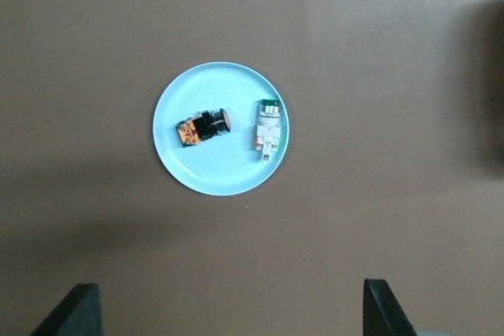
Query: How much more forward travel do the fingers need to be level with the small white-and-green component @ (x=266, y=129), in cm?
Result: Looking down the gripper's axis, the fingertips are behind the small white-and-green component @ (x=266, y=129) by 42.8 cm.
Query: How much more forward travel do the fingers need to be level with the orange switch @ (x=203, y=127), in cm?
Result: Looking down the gripper's axis, the fingertips are behind the orange switch @ (x=203, y=127) by 43.0 cm.
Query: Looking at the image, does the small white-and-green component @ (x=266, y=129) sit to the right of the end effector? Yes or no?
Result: Yes
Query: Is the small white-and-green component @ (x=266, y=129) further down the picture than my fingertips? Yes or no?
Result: No.
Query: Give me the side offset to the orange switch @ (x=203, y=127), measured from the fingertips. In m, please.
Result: The sideways correction needed to align the end effector with the orange switch @ (x=203, y=127) is 0.070 m left.
